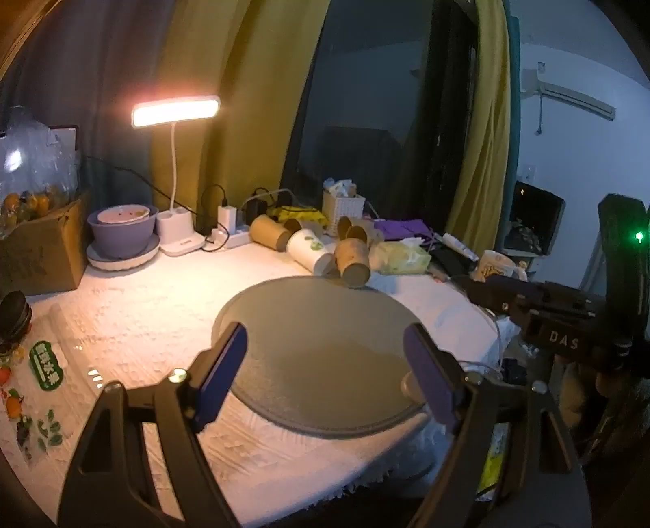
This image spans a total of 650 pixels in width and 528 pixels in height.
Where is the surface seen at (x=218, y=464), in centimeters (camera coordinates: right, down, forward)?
(-8.8, 16.8, 14.3)

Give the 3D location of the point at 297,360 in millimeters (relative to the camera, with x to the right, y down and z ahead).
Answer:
(-30, 116, 278)

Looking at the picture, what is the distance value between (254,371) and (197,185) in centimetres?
44.0

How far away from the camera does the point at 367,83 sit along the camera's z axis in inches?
30.32

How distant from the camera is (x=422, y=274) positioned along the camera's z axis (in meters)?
0.55

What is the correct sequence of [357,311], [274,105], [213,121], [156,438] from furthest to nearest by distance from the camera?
[274,105]
[213,121]
[357,311]
[156,438]

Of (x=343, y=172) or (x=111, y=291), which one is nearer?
(x=111, y=291)

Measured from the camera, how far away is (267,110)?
0.50m

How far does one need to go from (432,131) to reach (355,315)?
116.1 cm

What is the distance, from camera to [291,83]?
48.1cm

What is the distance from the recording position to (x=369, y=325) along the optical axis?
359 millimetres

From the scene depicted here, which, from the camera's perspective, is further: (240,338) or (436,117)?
(436,117)

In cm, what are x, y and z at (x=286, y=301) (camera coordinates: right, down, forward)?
(-5.9, 6.1, 38.8)

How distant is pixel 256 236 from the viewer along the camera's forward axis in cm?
56.5

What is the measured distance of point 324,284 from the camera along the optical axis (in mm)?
457

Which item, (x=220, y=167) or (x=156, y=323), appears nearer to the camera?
(x=156, y=323)

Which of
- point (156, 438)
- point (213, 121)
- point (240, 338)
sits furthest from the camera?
point (213, 121)

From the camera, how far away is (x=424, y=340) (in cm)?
9.8

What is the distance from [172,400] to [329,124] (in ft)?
2.77

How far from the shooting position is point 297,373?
260 millimetres

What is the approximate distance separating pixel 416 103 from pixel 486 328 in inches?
46.58

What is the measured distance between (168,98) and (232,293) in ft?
1.34

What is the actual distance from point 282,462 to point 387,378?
0.16m
